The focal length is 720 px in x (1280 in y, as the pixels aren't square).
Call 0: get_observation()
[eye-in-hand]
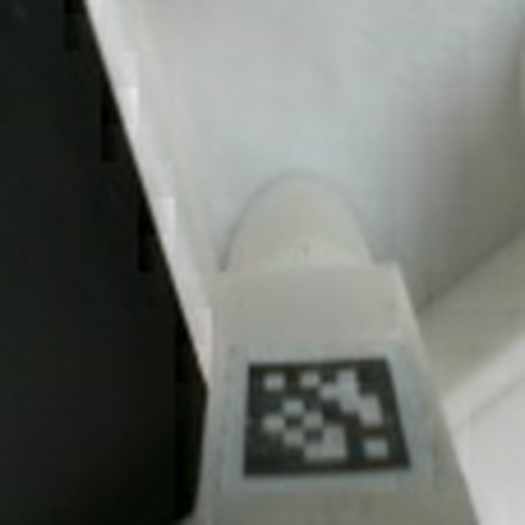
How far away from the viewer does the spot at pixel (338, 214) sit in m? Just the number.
0.145
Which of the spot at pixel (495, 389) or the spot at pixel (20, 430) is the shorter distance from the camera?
spot at pixel (495, 389)
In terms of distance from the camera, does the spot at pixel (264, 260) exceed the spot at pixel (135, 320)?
no
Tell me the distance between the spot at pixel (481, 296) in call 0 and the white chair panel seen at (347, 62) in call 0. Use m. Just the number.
0.039
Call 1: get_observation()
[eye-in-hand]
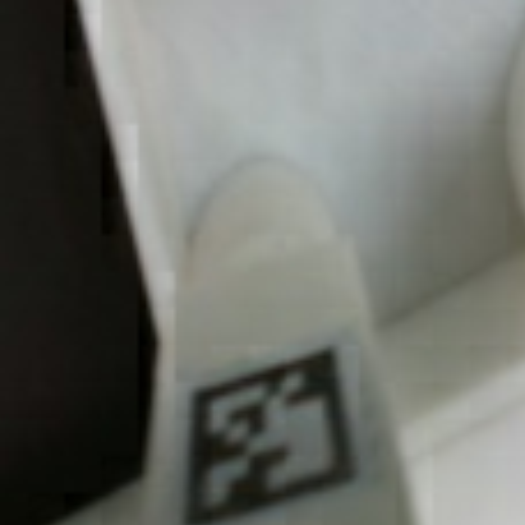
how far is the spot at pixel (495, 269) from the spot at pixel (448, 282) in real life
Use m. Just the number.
0.010
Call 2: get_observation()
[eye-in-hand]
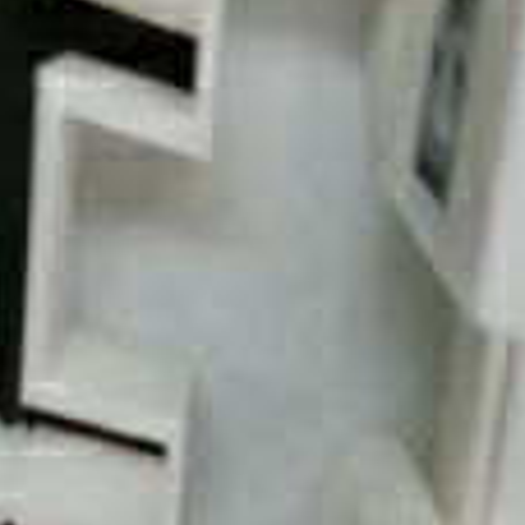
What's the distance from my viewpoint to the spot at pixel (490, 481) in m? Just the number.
0.160
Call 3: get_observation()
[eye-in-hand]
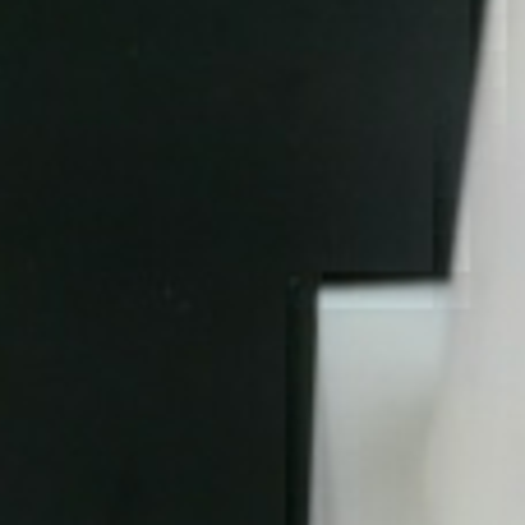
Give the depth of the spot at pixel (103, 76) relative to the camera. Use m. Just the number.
0.179
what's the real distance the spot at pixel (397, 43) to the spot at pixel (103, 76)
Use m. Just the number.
0.072
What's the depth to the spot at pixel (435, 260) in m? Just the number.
0.160
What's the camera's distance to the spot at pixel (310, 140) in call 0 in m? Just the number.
0.150
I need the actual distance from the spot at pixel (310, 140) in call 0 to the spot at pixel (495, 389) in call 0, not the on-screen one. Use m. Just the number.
0.046
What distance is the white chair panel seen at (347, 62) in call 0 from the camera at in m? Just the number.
0.147
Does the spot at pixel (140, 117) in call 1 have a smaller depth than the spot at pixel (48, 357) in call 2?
yes
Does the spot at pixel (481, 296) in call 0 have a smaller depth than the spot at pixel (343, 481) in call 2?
yes
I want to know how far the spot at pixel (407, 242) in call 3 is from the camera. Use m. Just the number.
0.161
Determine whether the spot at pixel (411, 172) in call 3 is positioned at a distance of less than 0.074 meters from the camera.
no
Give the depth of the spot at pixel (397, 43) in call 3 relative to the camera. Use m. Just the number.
0.180
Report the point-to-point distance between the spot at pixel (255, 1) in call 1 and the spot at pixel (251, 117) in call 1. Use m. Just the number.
0.012
